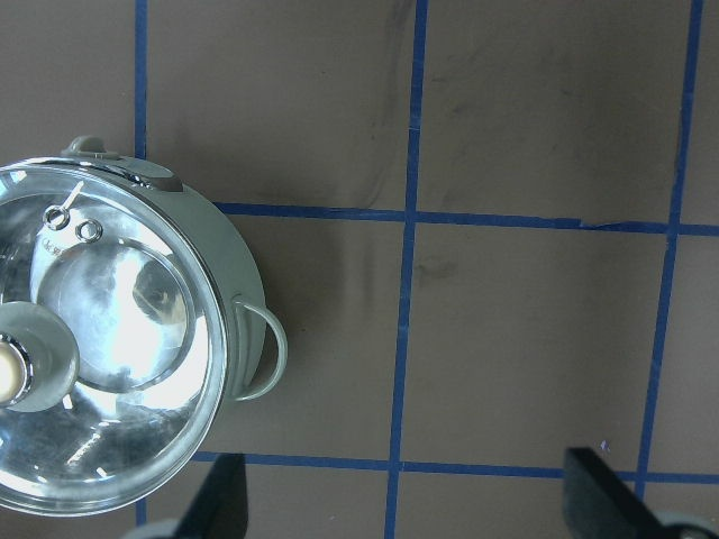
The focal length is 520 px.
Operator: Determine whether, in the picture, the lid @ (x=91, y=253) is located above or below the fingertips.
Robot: The lid @ (x=91, y=253) appears above the fingertips in the picture.
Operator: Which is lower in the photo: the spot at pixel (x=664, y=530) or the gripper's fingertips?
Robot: In the photo, the spot at pixel (x=664, y=530) appears lower than the gripper's fingertips.
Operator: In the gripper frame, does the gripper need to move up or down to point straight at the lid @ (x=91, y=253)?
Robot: You'd move up.
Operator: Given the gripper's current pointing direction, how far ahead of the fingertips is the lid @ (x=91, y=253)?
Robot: 25.9 centimeters along the approach axis.
